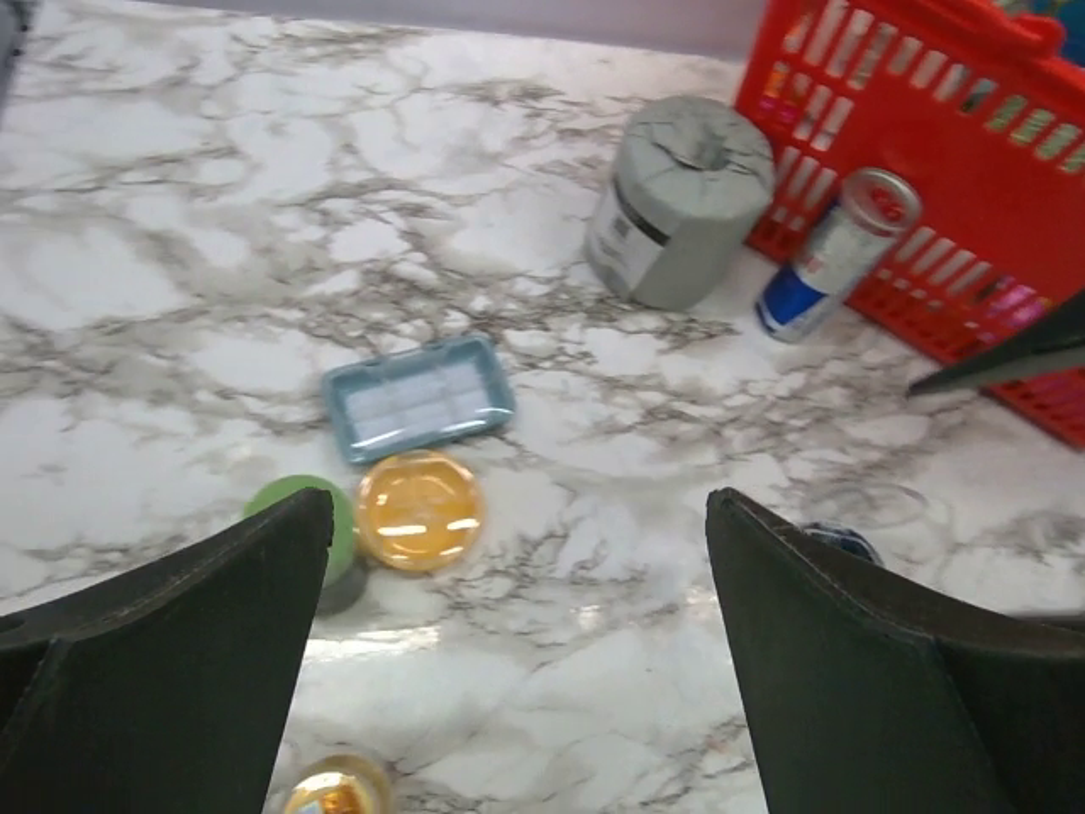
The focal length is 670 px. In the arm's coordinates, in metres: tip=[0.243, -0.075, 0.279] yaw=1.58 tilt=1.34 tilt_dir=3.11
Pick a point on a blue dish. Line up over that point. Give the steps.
Blue dish: pixel (434, 394)
Where the gripper would land: (460, 651)
Error right in the picture ≈ -0.027 m
Error up in the picture ≈ 0.162 m
Picture right, in the arm's axes = (cos(yaw), sin(yaw)) = (cos(1.58), sin(1.58)) = (-0.009, 1.000)
Picture up, in the arm's axes = (-sin(yaw), cos(yaw)) = (-1.000, -0.009)
Move = error right * picture right + error up * picture up = -0.027 * (-0.009, 1.000) + 0.162 * (-1.000, -0.009) = (-0.162, -0.028) m
Goal = tip + move = (0.243, -0.075) + (-0.162, -0.028) = (0.081, -0.103) m
Distance to move = sqrt((-0.162)^2 + (-0.028)^2) = 0.164 m
Lined up to begin with (within 0.02 m)? 0.164 >= 0.02, so no
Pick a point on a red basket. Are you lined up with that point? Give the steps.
Red basket: pixel (951, 94)
Where the gripper would land: (460, 651)
Error right in the picture ≈ 0.251 m
Error up in the picture ≈ 0.278 m
Picture right, in the arm's axes = (cos(yaw), sin(yaw)) = (cos(1.58), sin(1.58)) = (-0.009, 1.000)
Picture up, in the arm's axes = (-sin(yaw), cos(yaw)) = (-1.000, -0.009)
Move = error right * picture right + error up * picture up = 0.251 * (-0.009, 1.000) + 0.278 * (-1.000, -0.009) = (-0.280, 0.248) m
Goal = tip + move = (0.243, -0.075) + (-0.280, 0.248) = (-0.037, 0.173) m
Distance to move = sqrt((-0.280)^2 + 0.248^2) = 0.374 m
Lined up (within 0.02 m)? 0.374 >= 0.02, so no
